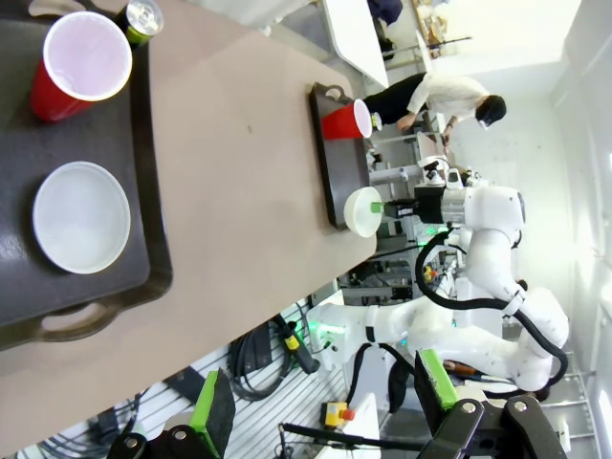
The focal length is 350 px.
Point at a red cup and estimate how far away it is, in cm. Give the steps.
Location: (349, 121)
Edge pixels: (345, 106), (348, 138)
Apparent span = sqrt((348 - 345)^2 + (138 - 106)^2) = 32 px
Real span ≈ 8.4 cm
Distance = focal length * real span / apparent span = 350 * 8.4 / 32 = 91.9 cm
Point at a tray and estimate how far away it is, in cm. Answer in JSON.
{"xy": [342, 163], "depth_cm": 96.1}
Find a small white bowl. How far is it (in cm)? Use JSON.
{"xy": [81, 206], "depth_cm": 33.9}
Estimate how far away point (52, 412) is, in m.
0.273
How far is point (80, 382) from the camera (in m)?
0.314
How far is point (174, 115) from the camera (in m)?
0.474
